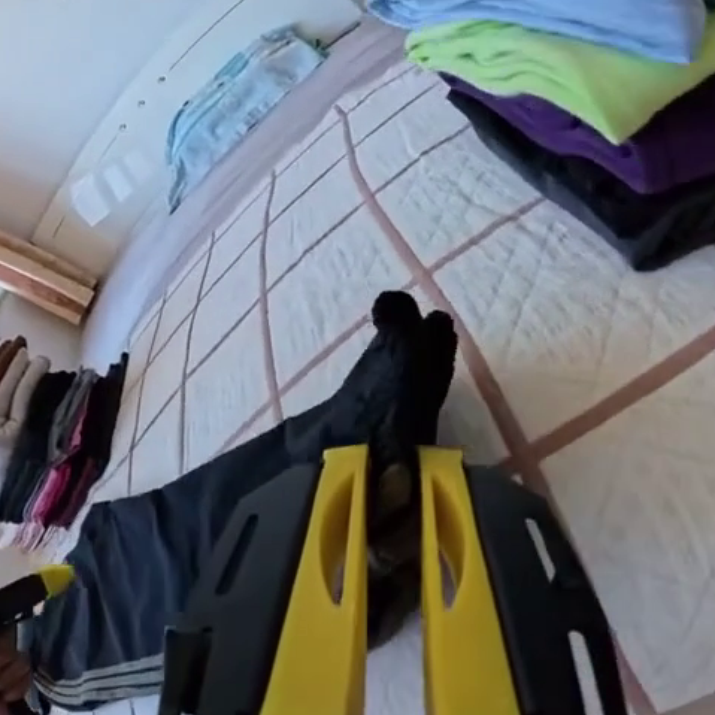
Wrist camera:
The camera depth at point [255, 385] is four hundred sixty-one millimetres.
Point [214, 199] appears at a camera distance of one thousand one hundred ninety-three millimetres.
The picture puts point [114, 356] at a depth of one thousand one hundred forty-four millimetres.
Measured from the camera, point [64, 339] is one thousand nine hundred thirty-eight millimetres away.
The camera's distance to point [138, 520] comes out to four hundred eighty-eight millimetres.
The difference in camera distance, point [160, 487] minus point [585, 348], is two hundred ninety-four millimetres.
